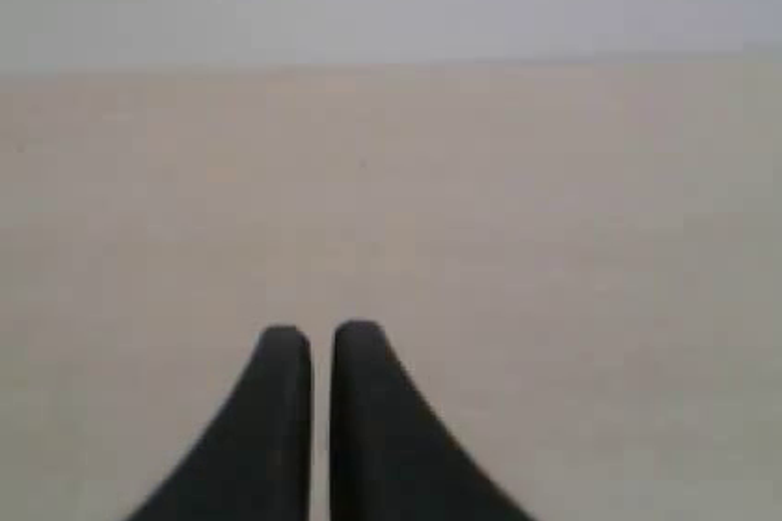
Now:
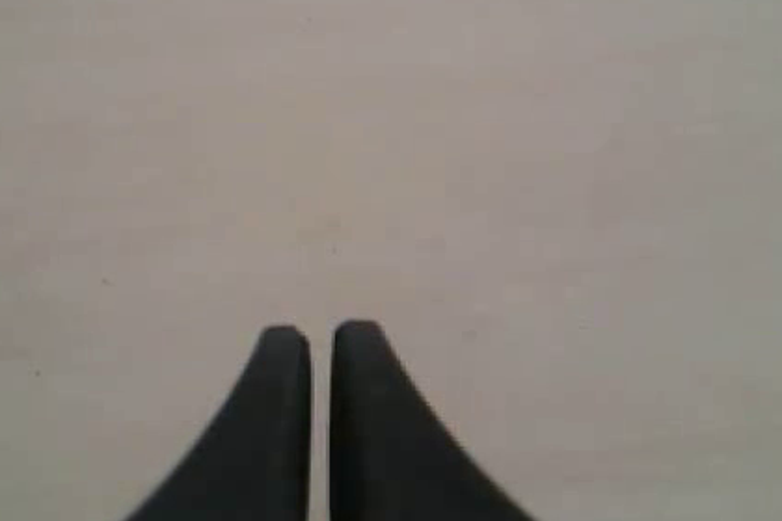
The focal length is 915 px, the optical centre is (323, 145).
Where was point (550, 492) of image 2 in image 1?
out of view
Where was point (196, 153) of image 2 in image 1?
[243, 281]
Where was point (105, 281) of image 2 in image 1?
[145, 403]
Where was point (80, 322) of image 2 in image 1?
[118, 442]
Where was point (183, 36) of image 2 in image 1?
[239, 163]
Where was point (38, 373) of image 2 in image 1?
[72, 490]
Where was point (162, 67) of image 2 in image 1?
[217, 192]
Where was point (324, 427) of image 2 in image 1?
on the gripper
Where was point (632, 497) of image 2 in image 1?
out of view
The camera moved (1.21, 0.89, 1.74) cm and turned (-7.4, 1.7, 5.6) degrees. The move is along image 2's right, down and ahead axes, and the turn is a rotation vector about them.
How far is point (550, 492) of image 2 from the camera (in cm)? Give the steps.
Match in image 1: out of view, so can't triangulate
Estimated depth: about 28.7 cm
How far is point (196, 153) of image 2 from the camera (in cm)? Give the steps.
Match in image 1: (243, 281)
Lens distortion: small
With the camera's turn undone = (243, 281) rotated by (7.4, -1.7, -5.6) degrees = (224, 171)
Disparity in x = 224 - 196 = 28 px
Pixels from centre = 224 - 323 = -99 px
Depth = (focal length * move right - pixels from centre * move ahead) / disparity = (915 * 1.21 - (-99) * 1.74) / 28 = (1107.15 - (-172.26)) / 28 = 1279.41 / 28 = 45.7 cm
